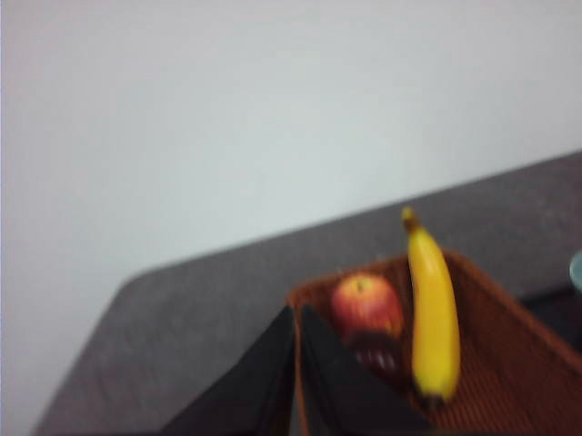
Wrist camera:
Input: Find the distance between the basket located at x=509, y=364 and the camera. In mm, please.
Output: roughly 336mm
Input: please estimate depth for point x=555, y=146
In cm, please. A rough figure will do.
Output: roughly 78cm
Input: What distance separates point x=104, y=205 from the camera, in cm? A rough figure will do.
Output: roughly 69cm
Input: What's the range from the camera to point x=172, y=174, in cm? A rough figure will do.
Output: roughly 69cm
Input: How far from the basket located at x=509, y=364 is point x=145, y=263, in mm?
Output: roughly 604mm
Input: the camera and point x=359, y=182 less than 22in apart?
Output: no
